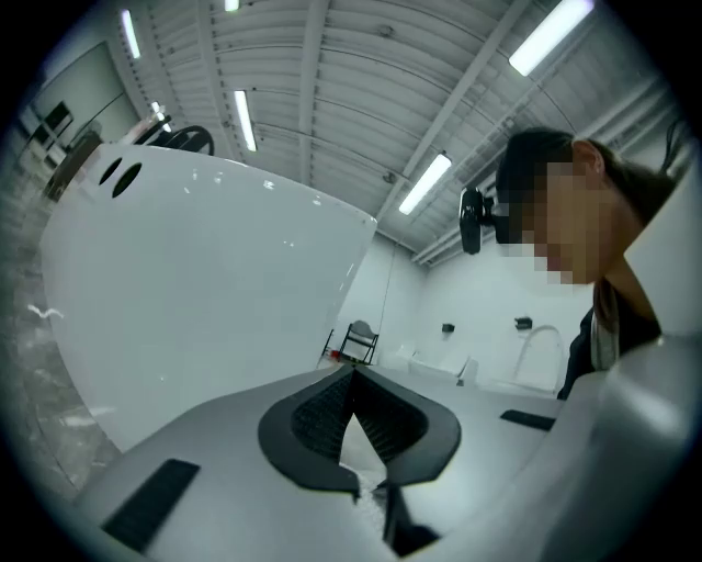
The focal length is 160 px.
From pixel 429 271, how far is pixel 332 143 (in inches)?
130.47

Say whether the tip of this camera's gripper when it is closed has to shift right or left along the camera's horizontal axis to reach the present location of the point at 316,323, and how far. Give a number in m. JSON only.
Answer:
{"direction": "left", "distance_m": 0.049}

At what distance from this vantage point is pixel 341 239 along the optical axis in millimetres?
217

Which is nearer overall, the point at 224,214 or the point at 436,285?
the point at 224,214

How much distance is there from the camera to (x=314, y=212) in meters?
0.22

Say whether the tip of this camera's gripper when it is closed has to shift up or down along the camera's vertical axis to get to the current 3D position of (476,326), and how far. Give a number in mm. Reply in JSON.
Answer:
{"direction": "down", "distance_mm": 525}

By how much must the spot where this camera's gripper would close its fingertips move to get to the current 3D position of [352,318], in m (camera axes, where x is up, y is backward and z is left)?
(-0.631, -3.129, -0.021)

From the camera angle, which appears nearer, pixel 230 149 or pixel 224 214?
pixel 224 214

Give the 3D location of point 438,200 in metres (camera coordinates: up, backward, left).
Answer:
(1.458, -2.499, -1.505)

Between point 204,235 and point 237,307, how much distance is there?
0.387 ft

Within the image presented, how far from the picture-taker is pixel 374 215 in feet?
11.60

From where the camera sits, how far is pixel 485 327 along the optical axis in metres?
1.77

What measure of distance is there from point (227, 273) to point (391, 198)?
9.959ft

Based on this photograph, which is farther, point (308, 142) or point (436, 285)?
point (436, 285)

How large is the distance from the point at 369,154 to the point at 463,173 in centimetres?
147.7

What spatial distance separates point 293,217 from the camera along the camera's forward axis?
0.688ft

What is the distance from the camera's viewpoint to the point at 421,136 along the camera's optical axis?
168.3cm

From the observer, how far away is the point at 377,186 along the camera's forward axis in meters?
2.78

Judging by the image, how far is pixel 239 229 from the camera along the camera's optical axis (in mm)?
193

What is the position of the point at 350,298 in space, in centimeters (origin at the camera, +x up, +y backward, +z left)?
(-27.7, -333.5, 1.5)

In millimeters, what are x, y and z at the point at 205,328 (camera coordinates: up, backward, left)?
(-54, -161, 178)

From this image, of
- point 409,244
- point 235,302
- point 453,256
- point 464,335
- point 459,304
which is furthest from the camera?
point 409,244

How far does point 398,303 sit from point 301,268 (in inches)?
137.95

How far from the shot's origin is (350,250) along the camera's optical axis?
8.50 inches

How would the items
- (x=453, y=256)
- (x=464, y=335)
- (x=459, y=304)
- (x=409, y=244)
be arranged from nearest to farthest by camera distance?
1. (x=464, y=335)
2. (x=459, y=304)
3. (x=453, y=256)
4. (x=409, y=244)

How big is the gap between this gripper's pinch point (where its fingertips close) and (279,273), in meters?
0.14

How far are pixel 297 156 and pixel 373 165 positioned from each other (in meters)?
1.55
